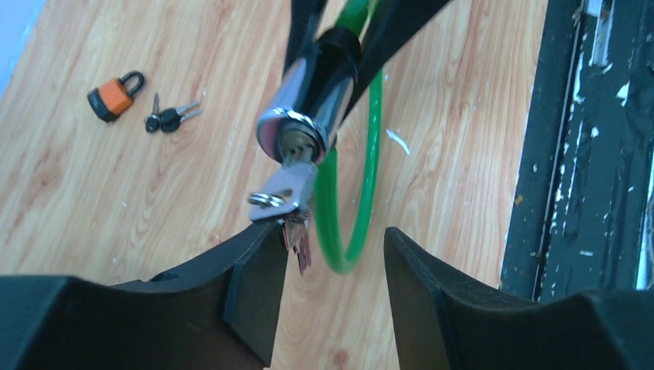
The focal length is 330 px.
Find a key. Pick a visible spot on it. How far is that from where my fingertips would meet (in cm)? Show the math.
Where the fingertips would meet: pixel (331, 230), depth: about 14.9 cm
Key: pixel (173, 116), depth: about 39.0 cm
Forward = object depth - fingertip depth = 39.0 - 14.9 = 24.1 cm
Right of the fingertips: about -18.6 cm
Down from the fingertips: about -10.4 cm
Distance = sqrt(forward^2 + right^2 + down^2) = sqrt(24.1^2 + (-18.6)^2 + (-10.4)^2) = 32.2 cm
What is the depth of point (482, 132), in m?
0.308
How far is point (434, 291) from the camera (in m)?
0.076
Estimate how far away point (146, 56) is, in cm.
43.8
